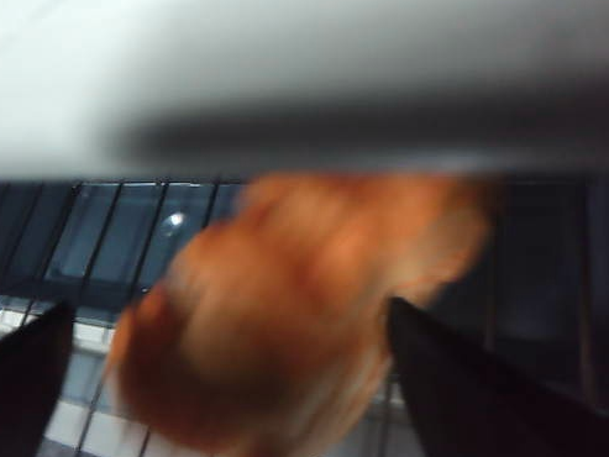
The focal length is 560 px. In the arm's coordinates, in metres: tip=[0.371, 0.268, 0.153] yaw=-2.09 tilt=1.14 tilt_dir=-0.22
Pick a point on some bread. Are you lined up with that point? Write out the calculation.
Bread: at (295, 309)
Going straight down, the gripper lands at: (234, 318)
Gap right in the picture ≈ 0.016 m
Gap up in the picture ≈ -0.002 m
Picture right, in the arm's axes = (cos(yaw), sin(yaw)) = (cos(-2.09), sin(-2.09)) = (-0.496, -0.868)
Picture up, in the arm's axes = (-sin(yaw), cos(yaw)) = (0.868, -0.496)
Move = gap right × picture right + gap up × picture up = 0.016 × (-0.496, -0.868) + (-0.002) × (0.868, -0.496) = (-0.010, -0.013) m
New position = tip + move = (0.371, 0.268) + (-0.010, -0.013) = (0.361, 0.255) m
Length of the move = √((-0.010)² + (-0.013)²) = 0.016 m
Lined up (within 0.02 m)? 0.016 < 0.02, so yes
